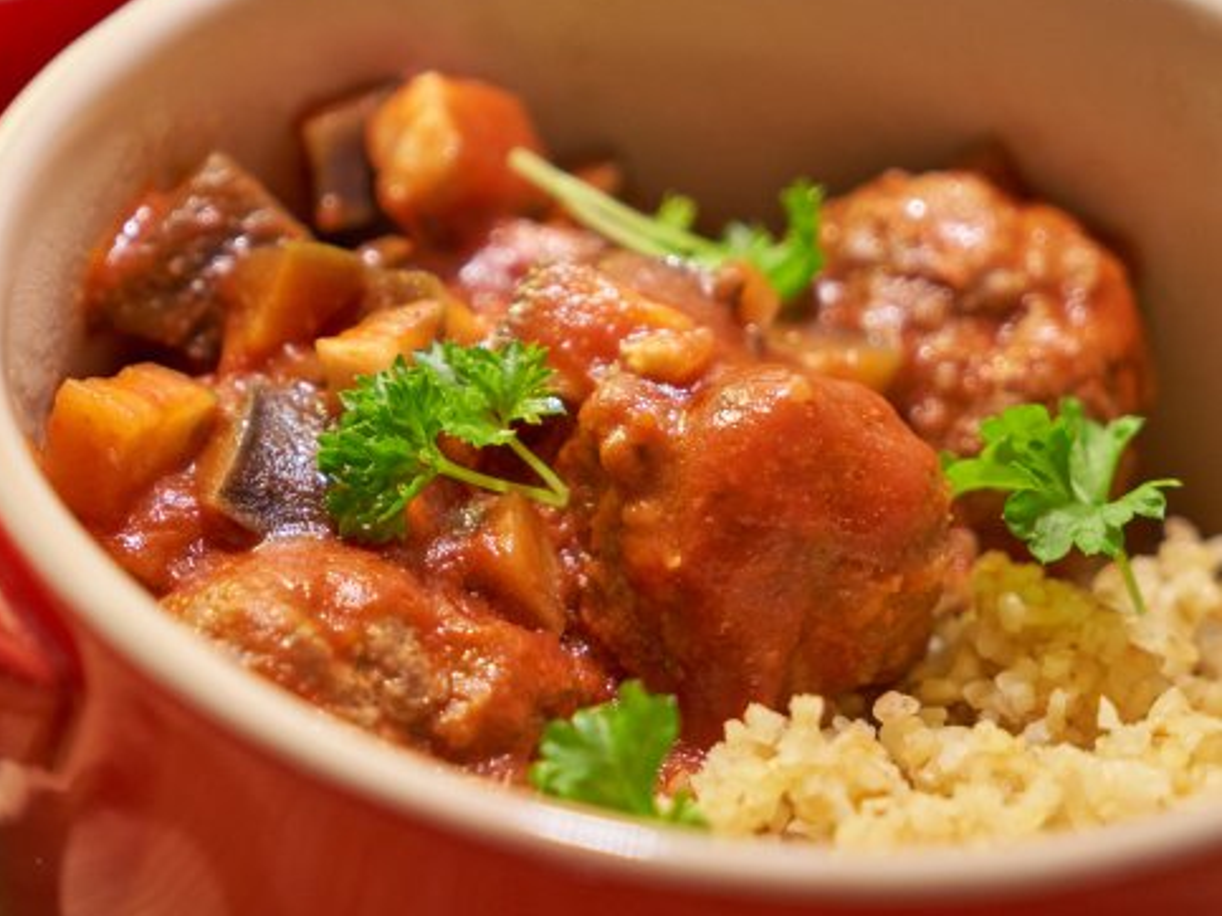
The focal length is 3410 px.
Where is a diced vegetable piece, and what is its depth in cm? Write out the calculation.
Location: (185, 256)
Edge pixels: (120, 332), (254, 178)
Span in the image = √((254 - 120)² + (332 - 178)²) = 204 px
Physical span ≈ 2.1 cm
Depth = focal length × physical span / span in the image = 3410 × 2.1 / 204 = 35.1 cm
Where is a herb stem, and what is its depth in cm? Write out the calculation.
Location: (603, 211)
Edge pixels: (507, 158), (691, 256)
Span in the image = √((691 - 507)² + (256 - 158)²) = 208 px
Physical span ≈ 2.3 cm
Depth = focal length × physical span / span in the image = 3410 × 2.3 / 208 = 37.7 cm
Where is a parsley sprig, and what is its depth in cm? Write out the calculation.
Location: (681, 221)
Edge pixels: (512, 168), (820, 256)
Span in the image = √((820 - 512)² + (256 - 168)²) = 320 px
Physical span ≈ 3.6 cm
Depth = focal length × physical span / span in the image = 3410 × 3.6 / 320 = 38.4 cm
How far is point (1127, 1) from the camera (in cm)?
37.0
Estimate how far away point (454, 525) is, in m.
0.339
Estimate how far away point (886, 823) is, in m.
0.311
